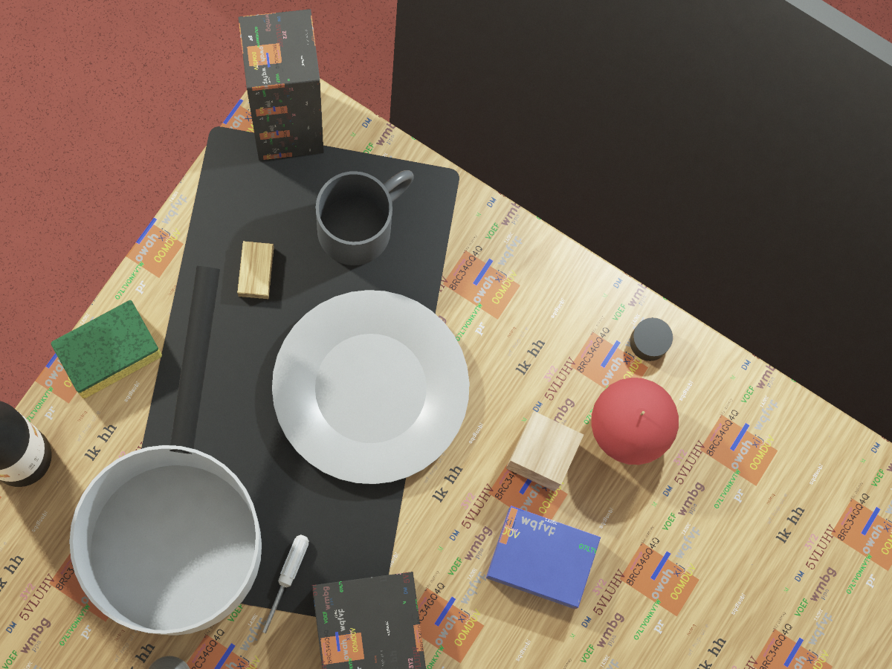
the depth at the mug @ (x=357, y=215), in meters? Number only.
1.70

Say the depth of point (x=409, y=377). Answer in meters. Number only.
1.67

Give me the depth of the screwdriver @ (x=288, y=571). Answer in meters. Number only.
1.61

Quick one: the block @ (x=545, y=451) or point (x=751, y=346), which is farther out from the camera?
point (x=751, y=346)

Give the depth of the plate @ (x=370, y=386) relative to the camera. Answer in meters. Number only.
1.66

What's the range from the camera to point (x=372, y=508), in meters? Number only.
1.64

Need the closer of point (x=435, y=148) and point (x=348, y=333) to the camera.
point (x=348, y=333)

